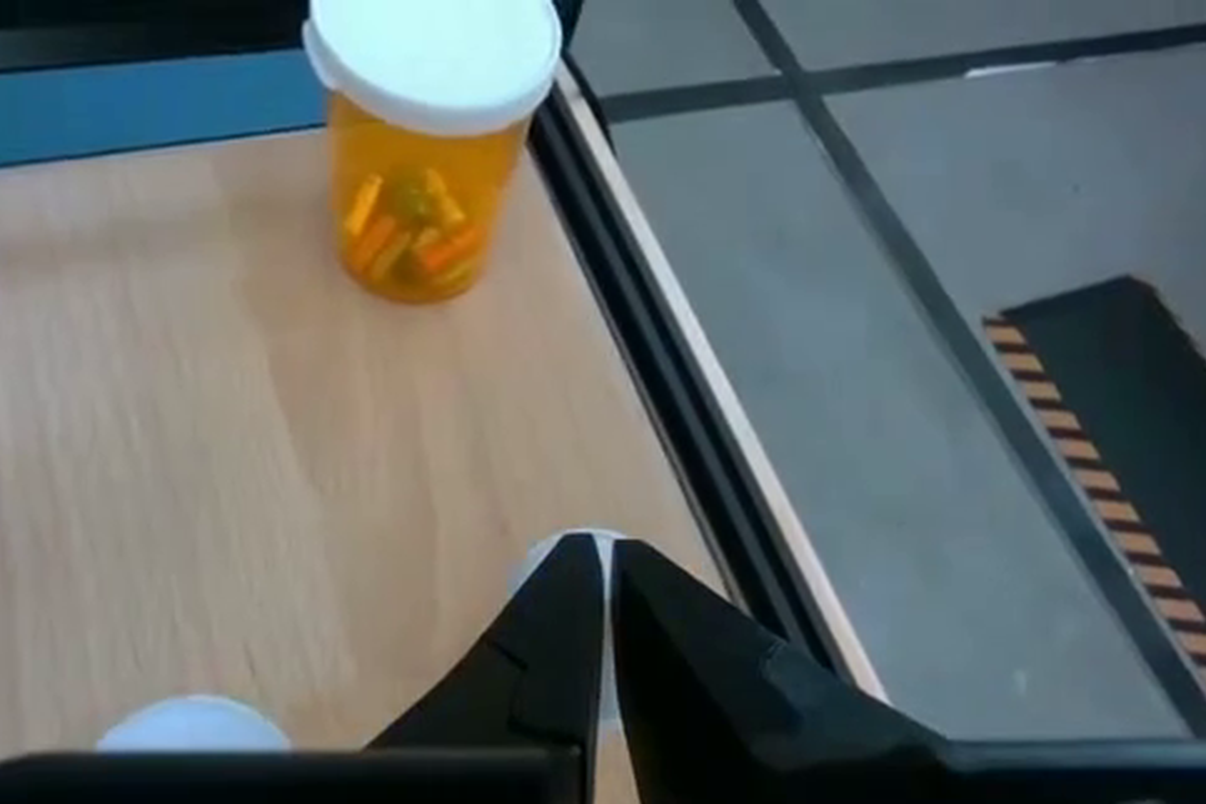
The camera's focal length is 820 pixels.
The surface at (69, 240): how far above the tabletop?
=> 0.0 cm.
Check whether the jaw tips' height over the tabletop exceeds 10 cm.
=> No.
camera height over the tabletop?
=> 16.7 cm.
